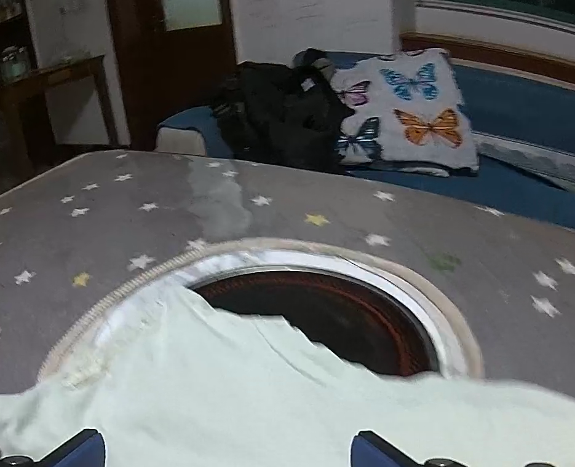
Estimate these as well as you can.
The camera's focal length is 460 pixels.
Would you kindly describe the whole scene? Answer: A pale cloth lies in the foreground on a grey surface scattered with small stars, partly covering a dark round shape with a light rim. Behind it, a black item and a white cushion with colourful butterflies rest on blue seating. A wooden door and a small wooden table are visible at the back left.
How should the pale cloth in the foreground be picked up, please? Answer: Pinch a raised fold and lift gently.
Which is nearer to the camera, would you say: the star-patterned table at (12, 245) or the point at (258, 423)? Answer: the point at (258, 423)
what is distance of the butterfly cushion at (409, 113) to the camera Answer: 152 centimetres
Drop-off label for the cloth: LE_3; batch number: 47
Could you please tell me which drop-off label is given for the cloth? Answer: The drop-off label is LE_3.
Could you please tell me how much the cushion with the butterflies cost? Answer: Sorry, the photo can't show its price.
